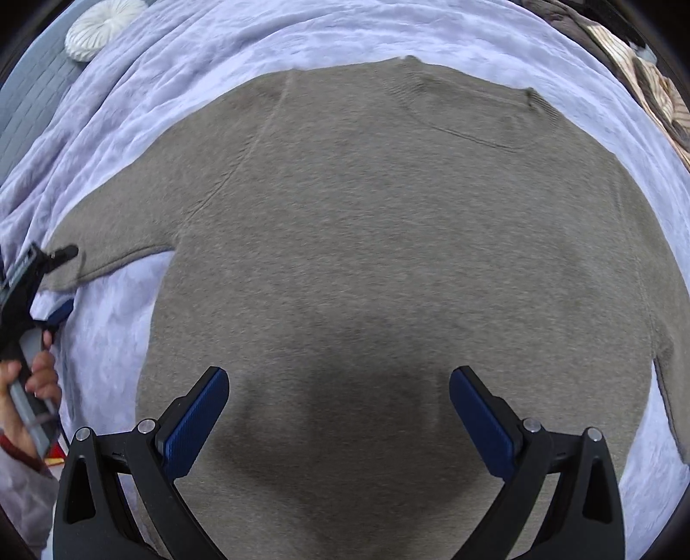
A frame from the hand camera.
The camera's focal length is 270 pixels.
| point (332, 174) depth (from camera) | 0.171 metres |
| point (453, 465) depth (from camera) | 0.123 metres |
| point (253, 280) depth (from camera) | 0.163 metres |
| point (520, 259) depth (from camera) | 0.141 metres |
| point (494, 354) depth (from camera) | 0.132 metres |
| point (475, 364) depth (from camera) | 0.133 metres |
